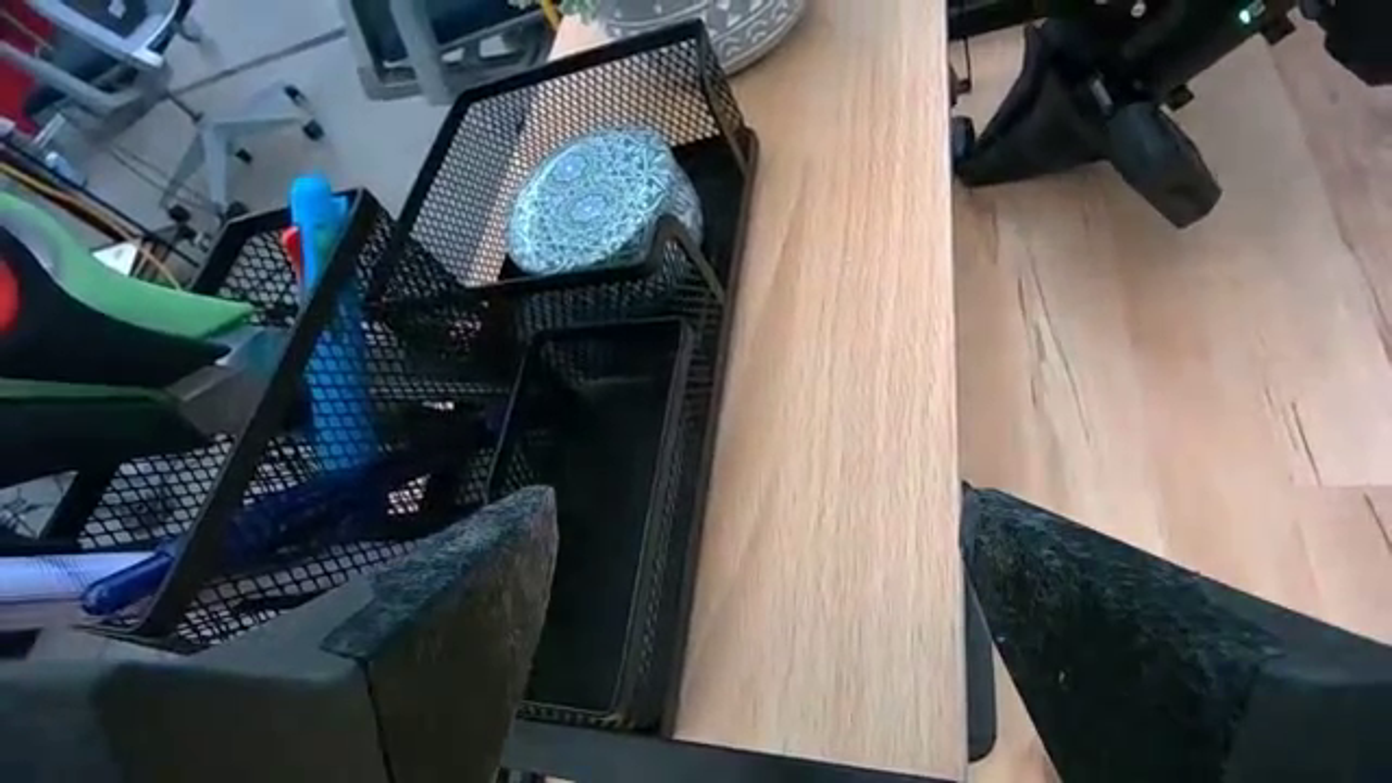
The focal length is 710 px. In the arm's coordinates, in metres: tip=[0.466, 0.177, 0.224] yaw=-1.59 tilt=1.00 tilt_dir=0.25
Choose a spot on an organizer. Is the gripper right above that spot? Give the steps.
Organizer: at (605, 492)
Going straight down, the gripper lands at: (869, 643)
Error right in the image ≈ -0.066 m
Error up in the image ≈ 0.046 m
Image right, in the arm's axes = (cos(yaw), sin(yaw)) = (cos(-1.59), sin(-1.59)) = (-0.019, -1.000)
Image up, in the arm's axes = (-sin(yaw), cos(yaw)) = (1.000, -0.019)
Move = error right × image right + error up × image up = -0.066 × (-0.019, -1.000) + 0.046 × (1.000, -0.019) = (0.047, 0.065) m
Goal = tip + move = (0.466, 0.177) + (0.047, 0.065) = (0.513, 0.242) m
Distance to move = √(0.047² + 0.065²) = 0.080 m
Lined up (within 0.02 m)? 0.080 ≥ 0.02, so no
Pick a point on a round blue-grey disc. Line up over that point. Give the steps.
Round blue-grey disc: at (603, 196)
Going straight down, the gripper lands at: (869, 643)
Error right in the image ≈ -0.055 m
Error up in the image ≈ 0.130 m
Image right, in the arm's axes = (cos(yaw), sin(yaw)) = (cos(-1.59), sin(-1.59)) = (-0.019, -1.000)
Image up, in the arm's axes = (-sin(yaw), cos(yaw)) = (1.000, -0.019)
Move = error right × image right + error up × image up = -0.055 × (-0.019, -1.000) + 0.130 × (1.000, -0.019) = (0.131, 0.053) m
Goal = tip + move = (0.466, 0.177) + (0.131, 0.053) = (0.597, 0.230) m
Distance to move = √(0.131² + 0.053²) = 0.141 m
Already lined up (within 0.02 m)? 0.141 ≥ 0.02, so no
